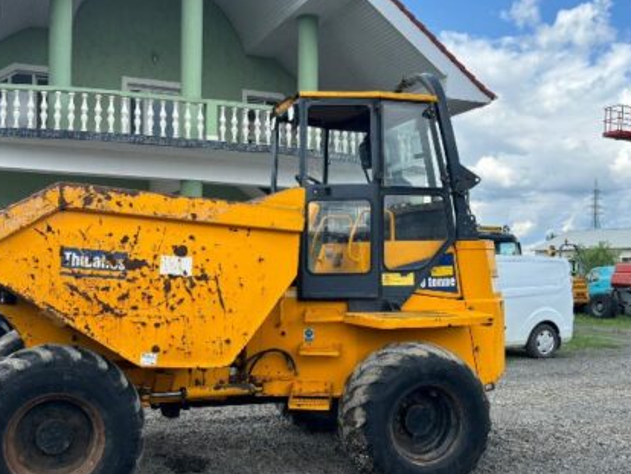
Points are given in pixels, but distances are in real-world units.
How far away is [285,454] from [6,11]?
11937 mm

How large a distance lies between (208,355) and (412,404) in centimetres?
150

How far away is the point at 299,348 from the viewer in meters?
5.31

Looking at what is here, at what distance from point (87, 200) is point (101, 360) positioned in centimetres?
99

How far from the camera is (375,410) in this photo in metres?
4.84

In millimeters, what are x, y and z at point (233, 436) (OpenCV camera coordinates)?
(-728, 1783, 6445)

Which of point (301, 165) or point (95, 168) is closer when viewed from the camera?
point (301, 165)

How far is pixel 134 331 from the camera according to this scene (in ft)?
14.8

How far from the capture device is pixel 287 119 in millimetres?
6068

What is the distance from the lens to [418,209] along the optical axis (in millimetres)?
5598

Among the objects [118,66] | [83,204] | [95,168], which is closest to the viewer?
[83,204]

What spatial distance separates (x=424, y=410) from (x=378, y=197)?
1.56 m

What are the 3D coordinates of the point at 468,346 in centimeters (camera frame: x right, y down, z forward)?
(117, 84, 567)

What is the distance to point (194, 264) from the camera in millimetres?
4660

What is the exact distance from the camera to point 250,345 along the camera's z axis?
5229 millimetres

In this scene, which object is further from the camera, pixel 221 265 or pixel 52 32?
pixel 52 32

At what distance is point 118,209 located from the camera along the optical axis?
446cm

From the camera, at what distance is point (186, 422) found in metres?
6.91

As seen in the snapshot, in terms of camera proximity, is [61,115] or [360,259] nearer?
[360,259]

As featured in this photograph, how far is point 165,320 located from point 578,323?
19.7m

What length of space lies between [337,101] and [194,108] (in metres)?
8.88

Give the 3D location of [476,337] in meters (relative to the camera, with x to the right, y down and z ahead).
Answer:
(1.23, 0.77, 5.68)

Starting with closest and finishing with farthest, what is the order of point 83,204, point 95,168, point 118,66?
1. point 83,204
2. point 95,168
3. point 118,66
